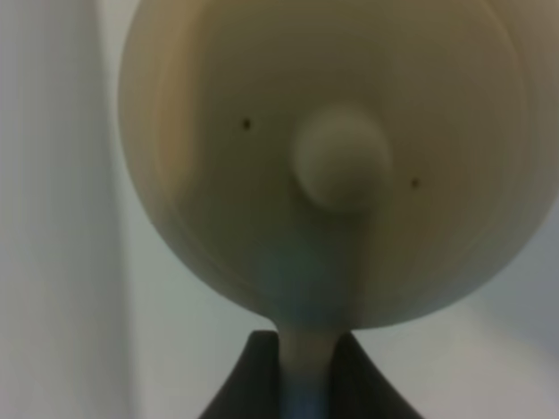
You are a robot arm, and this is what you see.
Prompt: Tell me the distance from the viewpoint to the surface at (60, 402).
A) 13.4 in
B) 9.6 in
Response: A)

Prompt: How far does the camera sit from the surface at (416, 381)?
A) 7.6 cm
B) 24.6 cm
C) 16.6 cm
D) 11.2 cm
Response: B)

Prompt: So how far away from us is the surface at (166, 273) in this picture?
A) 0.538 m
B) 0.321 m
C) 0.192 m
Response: B)

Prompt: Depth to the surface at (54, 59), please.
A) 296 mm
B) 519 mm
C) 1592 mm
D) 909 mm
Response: A)

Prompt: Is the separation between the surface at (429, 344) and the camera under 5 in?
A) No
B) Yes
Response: A)

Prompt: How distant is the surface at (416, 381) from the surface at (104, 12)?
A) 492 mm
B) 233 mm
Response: B)

